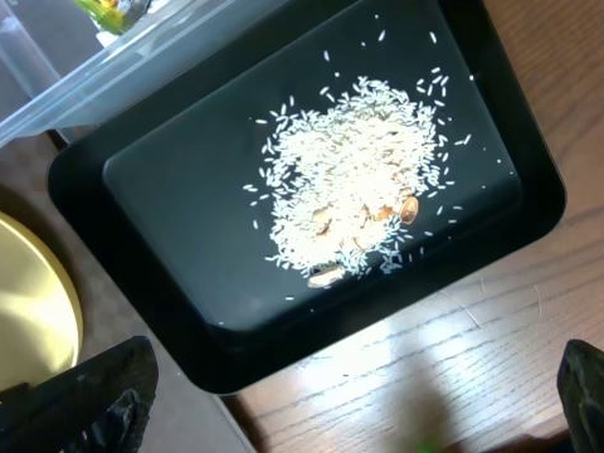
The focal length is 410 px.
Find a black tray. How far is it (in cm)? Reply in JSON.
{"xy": [147, 180], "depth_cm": 27.7}
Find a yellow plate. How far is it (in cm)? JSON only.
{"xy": [16, 302], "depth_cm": 29.9}
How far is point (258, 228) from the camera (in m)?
0.285
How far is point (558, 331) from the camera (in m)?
0.309
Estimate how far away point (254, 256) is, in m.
0.291
